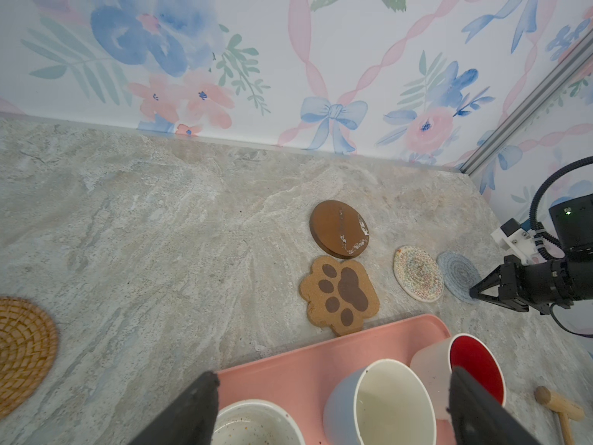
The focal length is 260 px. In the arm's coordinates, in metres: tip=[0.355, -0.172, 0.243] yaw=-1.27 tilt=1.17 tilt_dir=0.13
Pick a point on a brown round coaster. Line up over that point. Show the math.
Brown round coaster: pixel (339, 229)
Where the gripper would land: (259, 419)
Gap right in the image ≈ 0.097 m
Gap up in the image ≈ 0.253 m
Image right, in the arm's axes = (cos(yaw), sin(yaw)) = (cos(-1.27), sin(-1.27)) = (0.296, -0.955)
Image up, in the arm's axes = (-sin(yaw), cos(yaw)) = (0.955, 0.296)
Move = gap right * image right + gap up * image up = 0.097 * (0.296, -0.955) + 0.253 * (0.955, 0.296) = (0.270, -0.018) m
Target = tip + move = (0.355, -0.172) + (0.270, -0.018) = (0.625, -0.190) m
Length of the move = sqrt(0.270^2 + (-0.018)^2) = 0.271 m
Lined up to begin with (within 0.02 m)? 0.271 >= 0.02, so no
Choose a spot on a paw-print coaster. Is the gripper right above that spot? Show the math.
Paw-print coaster: pixel (339, 293)
Where the gripper would land: (259, 419)
Gap right in the image ≈ 0.098 m
Gap up in the image ≈ 0.148 m
Image right, in the arm's axes = (cos(yaw), sin(yaw)) = (cos(-1.27), sin(-1.27)) = (0.296, -0.955)
Image up, in the arm's axes = (-sin(yaw), cos(yaw)) = (0.955, 0.296)
Move = gap right * image right + gap up * image up = 0.098 * (0.296, -0.955) + 0.148 * (0.955, 0.296) = (0.170, -0.050) m
Target = tip + move = (0.355, -0.172) + (0.170, -0.050) = (0.525, -0.222) m
Length of the move = sqrt(0.170^2 + (-0.050)^2) = 0.177 m
Lined up (within 0.02 m)? 0.177 >= 0.02, so no
